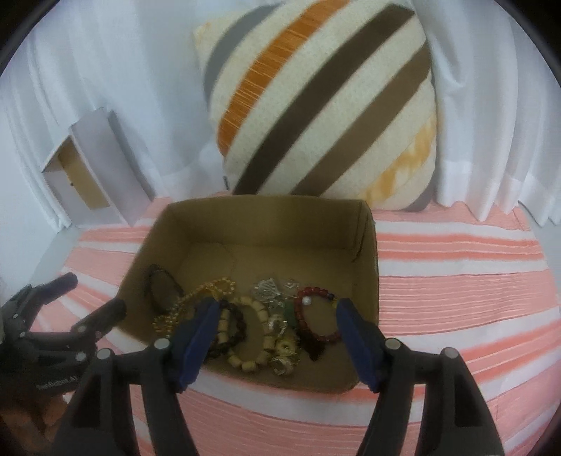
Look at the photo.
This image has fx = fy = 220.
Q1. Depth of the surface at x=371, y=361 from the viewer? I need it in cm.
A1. 6.9 centimeters

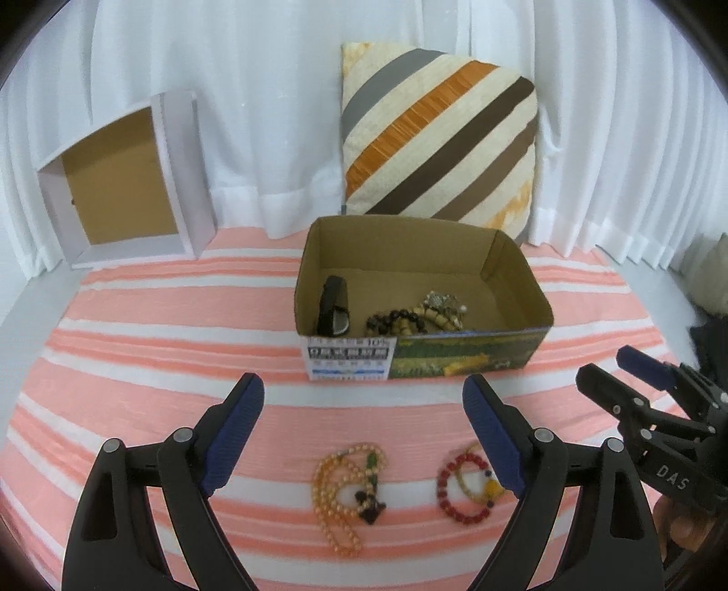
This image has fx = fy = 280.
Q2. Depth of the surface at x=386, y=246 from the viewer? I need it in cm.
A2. 40.7 centimeters

